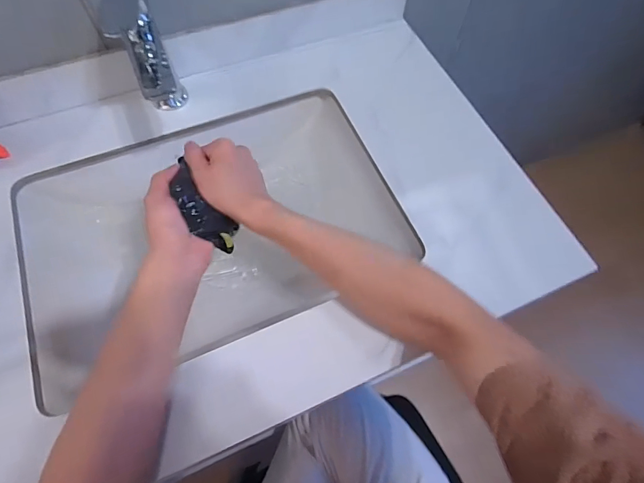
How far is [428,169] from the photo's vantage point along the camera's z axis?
1.717 ft

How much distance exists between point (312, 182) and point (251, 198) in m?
0.191

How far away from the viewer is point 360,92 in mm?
581

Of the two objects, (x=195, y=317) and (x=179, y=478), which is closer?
(x=195, y=317)

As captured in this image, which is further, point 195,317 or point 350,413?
point 350,413

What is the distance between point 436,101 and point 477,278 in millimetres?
270

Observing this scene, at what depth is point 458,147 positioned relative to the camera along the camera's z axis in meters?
0.535

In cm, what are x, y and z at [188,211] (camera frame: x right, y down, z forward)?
(-14.9, -3.4, 43.6)

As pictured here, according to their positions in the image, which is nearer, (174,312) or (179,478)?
(174,312)

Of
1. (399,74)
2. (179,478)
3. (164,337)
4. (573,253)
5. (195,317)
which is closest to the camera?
(164,337)

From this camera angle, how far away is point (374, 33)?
2.062ft

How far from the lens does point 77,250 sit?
0.548m

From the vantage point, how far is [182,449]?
36.9 cm

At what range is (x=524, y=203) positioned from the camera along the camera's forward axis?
19.86 inches

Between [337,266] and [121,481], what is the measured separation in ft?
0.863

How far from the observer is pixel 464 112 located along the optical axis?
1.833 ft

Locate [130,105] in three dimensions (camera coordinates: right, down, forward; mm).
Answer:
(-263, -187, 536)

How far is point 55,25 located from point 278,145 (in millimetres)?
316

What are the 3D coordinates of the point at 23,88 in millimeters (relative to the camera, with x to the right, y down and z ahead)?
(-386, -199, 507)

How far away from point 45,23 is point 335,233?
0.434 m

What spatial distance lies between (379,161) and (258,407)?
1.101 feet

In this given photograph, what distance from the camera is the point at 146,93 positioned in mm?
412

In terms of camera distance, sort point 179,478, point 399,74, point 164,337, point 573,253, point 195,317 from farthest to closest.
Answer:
1. point 179,478
2. point 399,74
3. point 195,317
4. point 573,253
5. point 164,337
